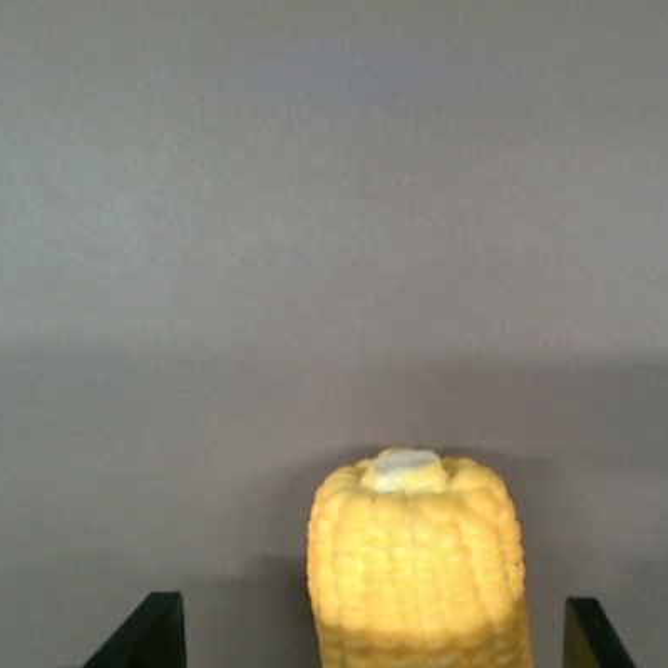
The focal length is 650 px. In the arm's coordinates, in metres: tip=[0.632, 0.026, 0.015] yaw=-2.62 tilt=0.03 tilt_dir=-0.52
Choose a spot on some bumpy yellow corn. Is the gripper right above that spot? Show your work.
Bumpy yellow corn: at (419, 625)
Going straight down, the gripper lands at: (380, 611)
Gap right in the picture ≈ 0.011 m
Gap up in the picture ≈ 0.009 m (measured in the arm's xy plane; from this camera angle, the point appears below the landing spot)
Picture right, in the arm's axes = (cos(yaw), sin(yaw)) = (cos(-2.62), sin(-2.62)) = (-0.867, -0.498)
Picture up, in the arm's axes = (-sin(yaw), cos(yaw)) = (0.498, -0.867)
Move = gap right × picture right + gap up × picture up = 0.011 × (-0.867, -0.498) + 0.009 × (0.498, -0.867) = (-0.005, -0.013) m
Target = tip + move = (0.632, 0.026) + (-0.005, -0.013) = (0.627, 0.013) m
Distance to move = √((-0.005)² + (-0.013)²) = 0.014 m
Lined up (within 0.02 m)? 0.014 < 0.02, so yes
